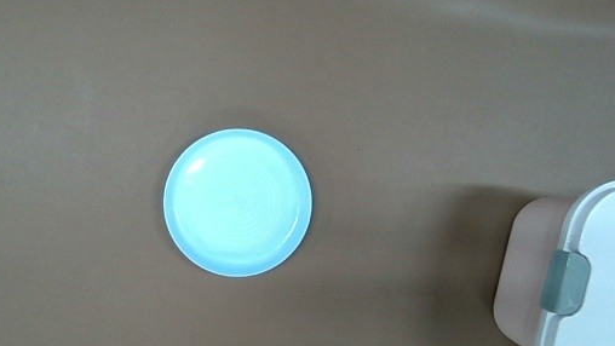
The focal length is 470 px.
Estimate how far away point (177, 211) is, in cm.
59.6
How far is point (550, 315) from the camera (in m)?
0.488
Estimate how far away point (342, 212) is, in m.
0.617
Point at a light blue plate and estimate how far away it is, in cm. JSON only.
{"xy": [239, 202], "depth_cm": 60.3}
